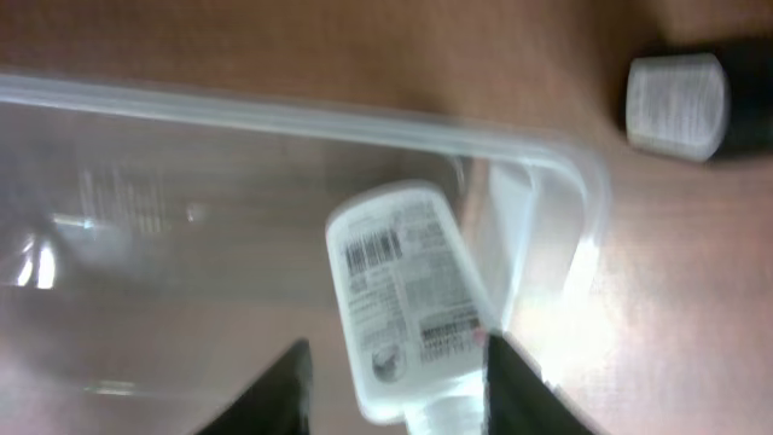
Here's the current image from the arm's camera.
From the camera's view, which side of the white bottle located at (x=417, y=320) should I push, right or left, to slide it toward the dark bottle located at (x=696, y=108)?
Left
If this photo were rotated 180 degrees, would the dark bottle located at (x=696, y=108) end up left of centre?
Yes
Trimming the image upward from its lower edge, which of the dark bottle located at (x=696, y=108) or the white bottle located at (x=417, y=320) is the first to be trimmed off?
The white bottle
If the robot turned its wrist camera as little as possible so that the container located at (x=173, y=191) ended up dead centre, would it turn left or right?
Left
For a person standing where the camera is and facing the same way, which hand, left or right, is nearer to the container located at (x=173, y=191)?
Left
